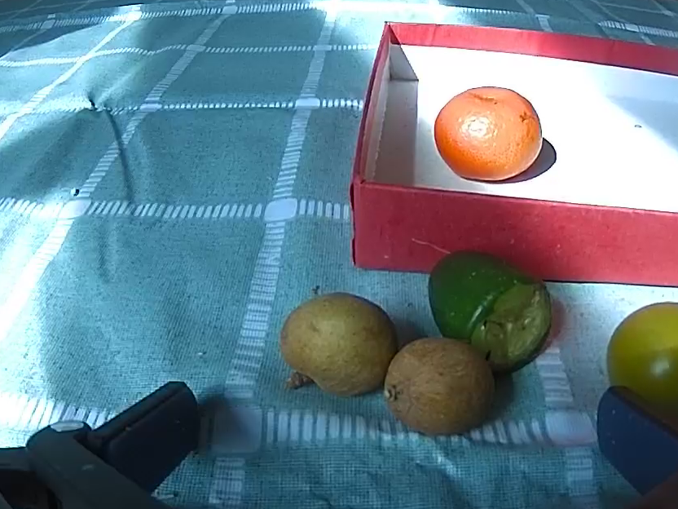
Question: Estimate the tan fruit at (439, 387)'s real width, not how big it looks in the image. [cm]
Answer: 2.7 cm, roughly.

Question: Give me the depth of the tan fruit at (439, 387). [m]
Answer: The depth is 0.141 m.

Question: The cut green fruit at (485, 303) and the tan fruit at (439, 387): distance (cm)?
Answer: ~3.0 cm

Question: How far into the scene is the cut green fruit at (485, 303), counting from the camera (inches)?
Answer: About 6.3 in.

